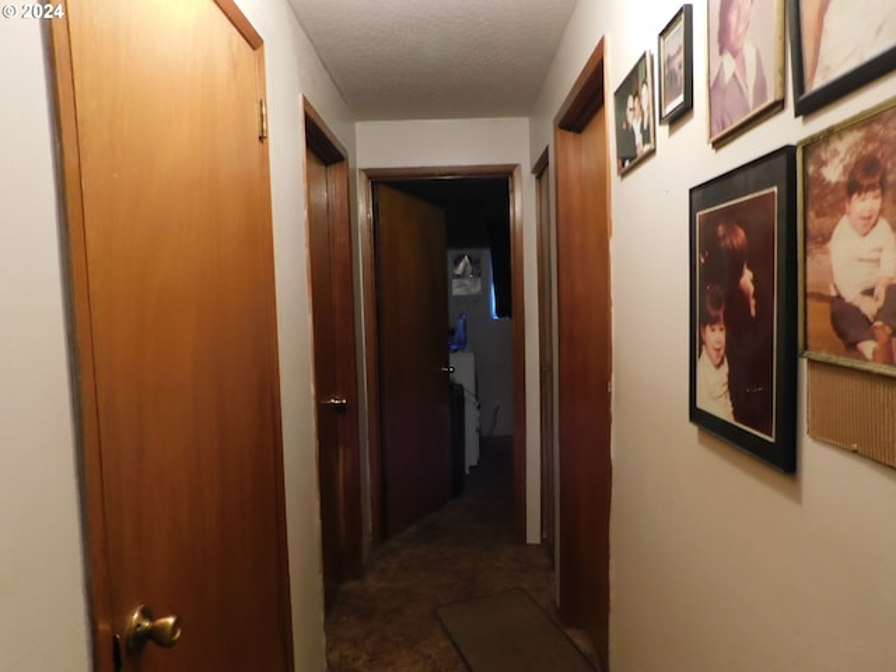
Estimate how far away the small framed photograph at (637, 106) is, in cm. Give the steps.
Endpoints: (650, 51), (621, 176)
Actual size: about 30.8 cm
Size in pixels = sqrt((650 - 621)^2 + (176 - 51)^2) = 128 px
Focal length: about 530 px
Depth = focal length * actual size / size in pixels = 530 * 30.8 / 128 = 127.5 cm
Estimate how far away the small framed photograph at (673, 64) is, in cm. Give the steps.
Endpoints: (676, 11), (678, 119)
Actual size: about 21.1 cm
Size in pixels = sqrt((678 - 676)^2 + (119 - 11)^2) = 108 px
Depth = focal length * actual size / size in pixels = 530 * 21.1 / 108 = 103.5 cm
